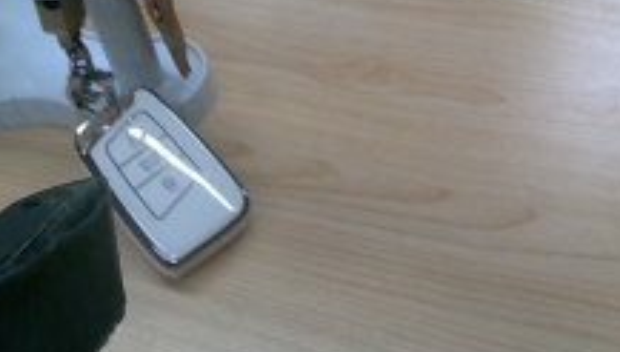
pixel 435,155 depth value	24.6 cm
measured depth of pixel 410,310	20.5 cm
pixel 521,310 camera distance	19.9 cm
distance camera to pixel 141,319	21.6 cm
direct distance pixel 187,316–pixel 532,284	11.7 cm
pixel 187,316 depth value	21.5 cm
